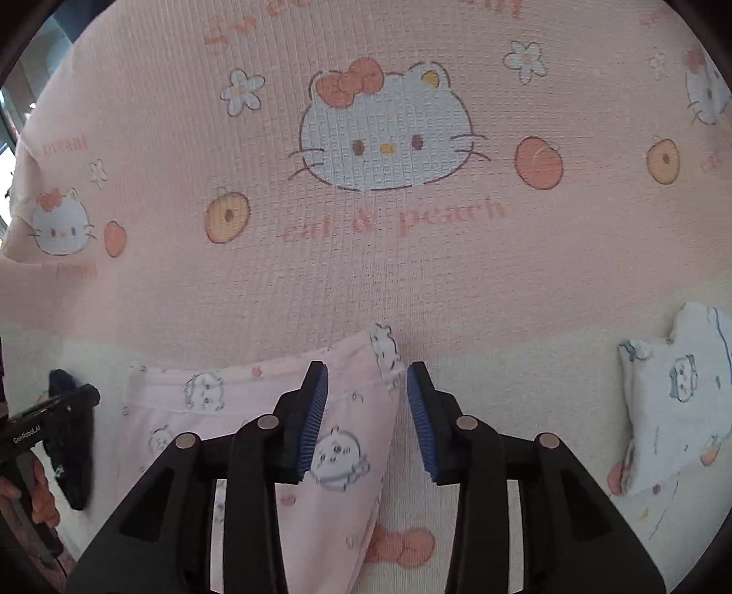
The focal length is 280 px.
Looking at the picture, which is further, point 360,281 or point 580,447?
point 360,281

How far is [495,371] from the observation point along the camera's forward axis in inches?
6.82

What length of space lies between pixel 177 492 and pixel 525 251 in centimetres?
26.2

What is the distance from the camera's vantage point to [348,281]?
22.7 centimetres

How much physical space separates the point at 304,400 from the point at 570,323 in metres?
0.20

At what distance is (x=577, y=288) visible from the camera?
18.4cm

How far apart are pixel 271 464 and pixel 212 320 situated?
21.1 centimetres

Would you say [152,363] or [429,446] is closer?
[429,446]

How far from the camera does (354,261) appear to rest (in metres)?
0.23

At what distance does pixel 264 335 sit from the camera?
0.719 feet

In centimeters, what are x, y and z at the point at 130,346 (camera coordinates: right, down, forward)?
(-27.8, 5.1, 24.6)

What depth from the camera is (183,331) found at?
238 mm

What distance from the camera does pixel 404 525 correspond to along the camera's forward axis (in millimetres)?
138

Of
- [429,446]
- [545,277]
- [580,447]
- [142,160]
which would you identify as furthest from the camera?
[142,160]

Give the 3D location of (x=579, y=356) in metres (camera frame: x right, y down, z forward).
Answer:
(0.159, 0.039, 0.161)

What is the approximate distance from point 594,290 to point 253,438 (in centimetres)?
25.4

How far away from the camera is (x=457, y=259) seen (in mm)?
218

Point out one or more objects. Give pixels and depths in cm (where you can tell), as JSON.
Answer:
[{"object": "pink cartoon-cat blanket", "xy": [366, 256], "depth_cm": 23.5}, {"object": "folded white printed garment", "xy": [677, 398]}]
